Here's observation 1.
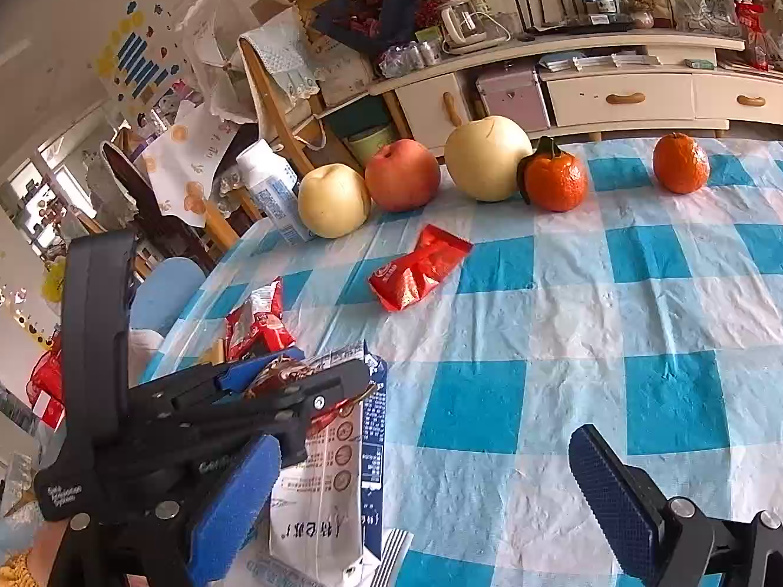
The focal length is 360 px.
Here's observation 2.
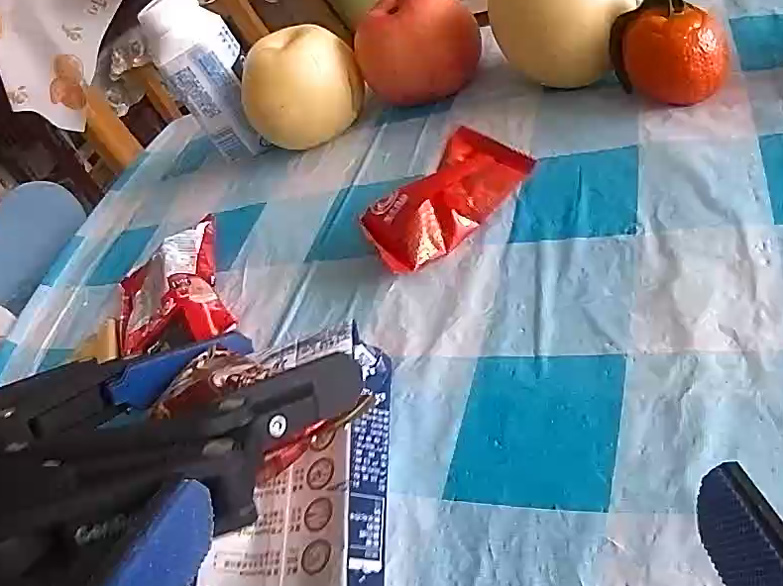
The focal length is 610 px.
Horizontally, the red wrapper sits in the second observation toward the left.
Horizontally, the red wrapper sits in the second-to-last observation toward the left.
